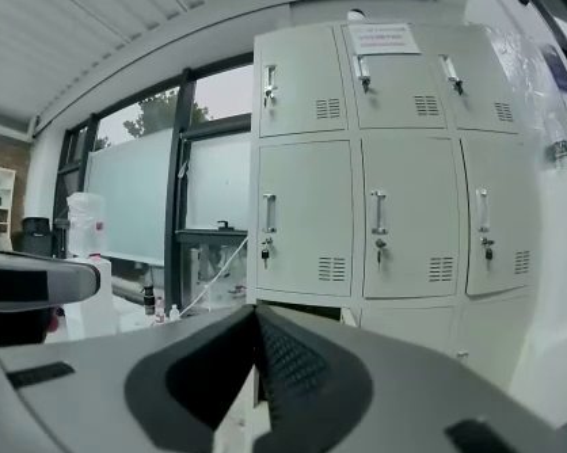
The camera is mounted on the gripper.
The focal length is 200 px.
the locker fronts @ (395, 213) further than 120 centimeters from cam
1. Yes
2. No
2.
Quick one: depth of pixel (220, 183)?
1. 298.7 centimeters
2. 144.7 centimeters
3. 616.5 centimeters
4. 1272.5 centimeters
2.
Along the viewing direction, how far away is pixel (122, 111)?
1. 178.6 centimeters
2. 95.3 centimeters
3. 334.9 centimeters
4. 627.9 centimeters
1.
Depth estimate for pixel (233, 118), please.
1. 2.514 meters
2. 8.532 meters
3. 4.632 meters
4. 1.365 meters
4.
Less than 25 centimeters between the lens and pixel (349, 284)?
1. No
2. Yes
1.
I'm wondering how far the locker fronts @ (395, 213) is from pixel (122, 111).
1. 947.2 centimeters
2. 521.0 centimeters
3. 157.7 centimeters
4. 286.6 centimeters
4.
